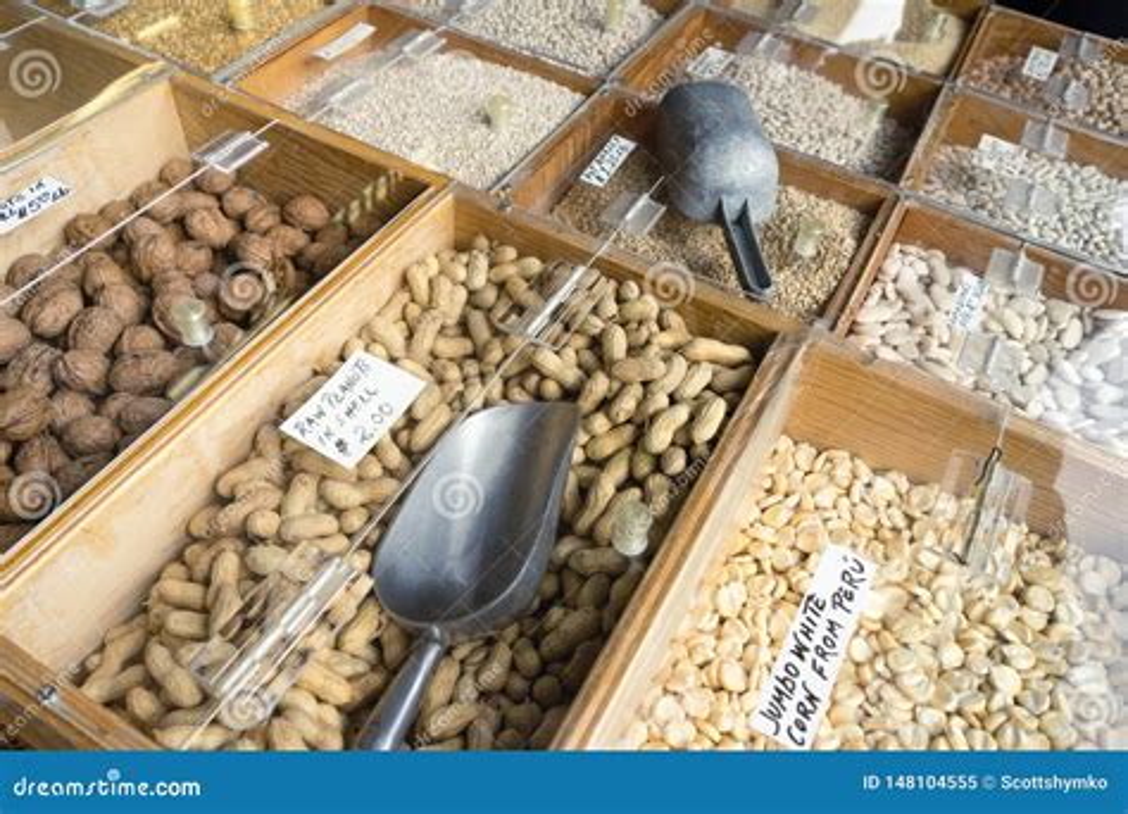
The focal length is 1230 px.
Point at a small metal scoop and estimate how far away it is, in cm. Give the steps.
Pixel: (470, 543)
Endpoints: (367, 748), (541, 403)
Apparent size = sqrt((541 - 367)^2 + (748 - 403)^2) = 386 px
Real size ≈ 20.6 cm
Distance from the camera = focal length * real size / apparent size = 1230 * 20.6 / 386 = 65.6 cm
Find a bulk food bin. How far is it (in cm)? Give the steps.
Pixel: (686, 248)
Endpoints: (529, 163), (867, 253)
Apparent size = sqrt((867 - 529)^2 + (253 - 163)^2) = 350 px
Real size ≈ 25.1 cm
Distance from the camera = focal length * real size / apparent size = 1230 * 25.1 / 350 = 88.2 cm
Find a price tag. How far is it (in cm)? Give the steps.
Pixel: (815, 650)
Endpoints: (779, 741), (853, 553)
Apparent size = sqrt((853 - 779)^2 + (741 - 553)^2) = 202 px
Real size ≈ 10.6 cm
Distance from the camera = focal length * real size / apparent size = 1230 * 10.6 / 202 = 64.5 cm
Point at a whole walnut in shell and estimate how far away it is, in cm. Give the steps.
Pixel: (143, 372)
Endpoints: (110, 379), (179, 365)
Apparent size = sqrt((179 - 110)^2 + (379 - 365)^2) = 70 px
Real size ≈ 4.0 cm
Distance from the camera = focal length * real size / apparent size = 1230 * 4.0 / 70 = 70.3 cm
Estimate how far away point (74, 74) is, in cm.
91.5
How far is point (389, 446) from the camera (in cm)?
68.1
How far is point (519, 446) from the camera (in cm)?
68.7
